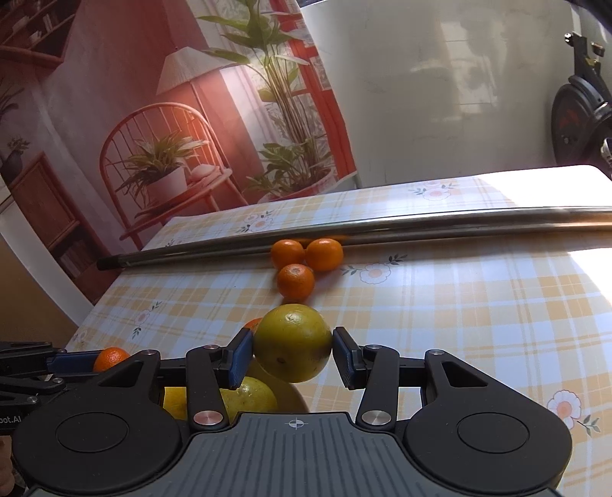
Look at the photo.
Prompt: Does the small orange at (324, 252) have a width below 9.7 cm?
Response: Yes.

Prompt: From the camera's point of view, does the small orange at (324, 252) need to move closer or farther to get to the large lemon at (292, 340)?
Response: closer

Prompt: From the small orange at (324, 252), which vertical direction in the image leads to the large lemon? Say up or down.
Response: down

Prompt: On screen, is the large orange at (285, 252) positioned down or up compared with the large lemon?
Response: up

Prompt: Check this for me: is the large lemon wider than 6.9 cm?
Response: No.

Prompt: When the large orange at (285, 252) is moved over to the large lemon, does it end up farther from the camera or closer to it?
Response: closer

